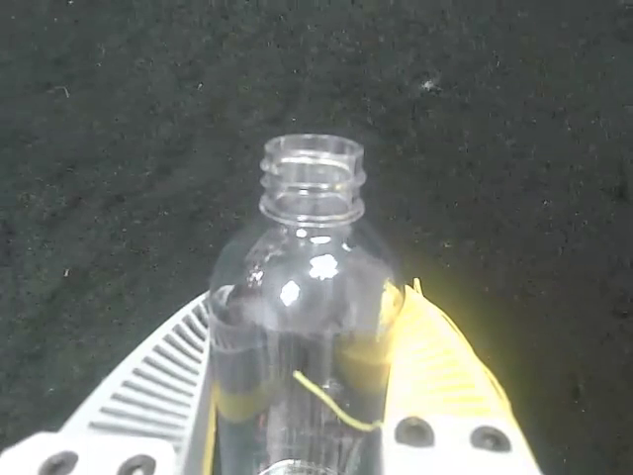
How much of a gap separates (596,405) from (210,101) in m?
0.220

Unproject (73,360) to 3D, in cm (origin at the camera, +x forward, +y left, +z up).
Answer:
(16.8, 8.6, -4.8)

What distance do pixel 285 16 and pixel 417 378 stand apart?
0.198 m

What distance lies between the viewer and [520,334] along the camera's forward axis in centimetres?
20.1

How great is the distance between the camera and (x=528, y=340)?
200mm

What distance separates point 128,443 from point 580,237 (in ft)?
0.730

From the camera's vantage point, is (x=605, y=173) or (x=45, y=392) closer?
(x=45, y=392)

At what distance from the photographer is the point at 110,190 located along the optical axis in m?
0.189

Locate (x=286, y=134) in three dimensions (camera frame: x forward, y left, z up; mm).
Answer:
(210, 9, 46)

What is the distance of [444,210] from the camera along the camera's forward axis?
21.3 centimetres

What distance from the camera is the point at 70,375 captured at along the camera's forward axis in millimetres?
166

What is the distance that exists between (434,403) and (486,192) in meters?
0.154

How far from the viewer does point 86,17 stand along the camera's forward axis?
21.1cm

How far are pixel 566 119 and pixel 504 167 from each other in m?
0.051

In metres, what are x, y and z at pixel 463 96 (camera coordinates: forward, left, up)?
(0.234, -0.082, 0.070)

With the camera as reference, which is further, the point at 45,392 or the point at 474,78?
the point at 474,78

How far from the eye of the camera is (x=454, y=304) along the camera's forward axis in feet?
0.654

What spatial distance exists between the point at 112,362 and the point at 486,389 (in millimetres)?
136

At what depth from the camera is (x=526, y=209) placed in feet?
0.723

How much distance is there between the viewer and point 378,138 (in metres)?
0.218
